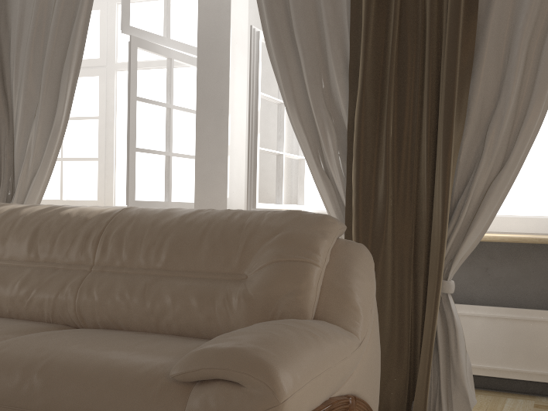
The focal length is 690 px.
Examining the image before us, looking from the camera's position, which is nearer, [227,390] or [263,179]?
[227,390]

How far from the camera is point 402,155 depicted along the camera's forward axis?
9.40 ft

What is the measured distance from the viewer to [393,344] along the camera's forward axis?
9.36 ft

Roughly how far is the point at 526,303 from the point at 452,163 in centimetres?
108

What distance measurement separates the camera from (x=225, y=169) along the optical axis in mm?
3689

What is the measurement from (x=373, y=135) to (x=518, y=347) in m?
1.33

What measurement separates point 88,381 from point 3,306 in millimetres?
966

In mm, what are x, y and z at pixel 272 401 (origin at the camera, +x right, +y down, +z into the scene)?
(-5, 472, 1642)

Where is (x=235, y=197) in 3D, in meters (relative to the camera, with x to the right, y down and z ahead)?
(-0.21, -0.04, 3.77)

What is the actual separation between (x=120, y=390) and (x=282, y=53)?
5.99ft

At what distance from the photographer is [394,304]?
2.86m

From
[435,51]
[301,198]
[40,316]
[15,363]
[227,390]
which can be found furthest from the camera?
[301,198]

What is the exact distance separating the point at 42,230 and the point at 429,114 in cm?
163

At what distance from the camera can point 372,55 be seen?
2887 mm

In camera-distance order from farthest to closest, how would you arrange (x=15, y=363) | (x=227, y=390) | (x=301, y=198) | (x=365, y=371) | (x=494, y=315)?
(x=301, y=198)
(x=494, y=315)
(x=365, y=371)
(x=15, y=363)
(x=227, y=390)

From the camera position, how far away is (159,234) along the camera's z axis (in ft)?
8.40

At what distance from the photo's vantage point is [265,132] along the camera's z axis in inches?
157

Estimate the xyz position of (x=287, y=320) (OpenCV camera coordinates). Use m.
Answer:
(0.04, 0.35, 2.06)

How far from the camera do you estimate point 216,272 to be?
242cm

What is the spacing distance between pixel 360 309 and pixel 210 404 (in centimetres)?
75

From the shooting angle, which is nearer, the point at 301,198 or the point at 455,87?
the point at 455,87

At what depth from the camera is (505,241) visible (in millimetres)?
3195

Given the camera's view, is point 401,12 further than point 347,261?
Yes
